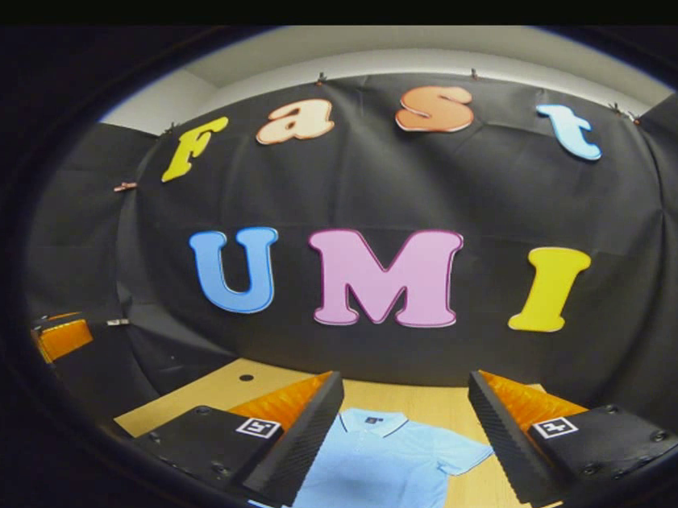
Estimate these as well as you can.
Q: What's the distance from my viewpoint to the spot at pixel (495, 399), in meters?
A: Roughly 0.085 m.
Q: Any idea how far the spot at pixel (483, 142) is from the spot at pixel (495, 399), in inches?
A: Roughly 23.8 in.
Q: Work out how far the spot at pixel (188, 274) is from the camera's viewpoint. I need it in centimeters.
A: Roughly 74.7 cm.
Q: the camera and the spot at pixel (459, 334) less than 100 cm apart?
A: Yes.
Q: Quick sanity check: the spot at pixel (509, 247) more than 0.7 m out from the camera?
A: No.
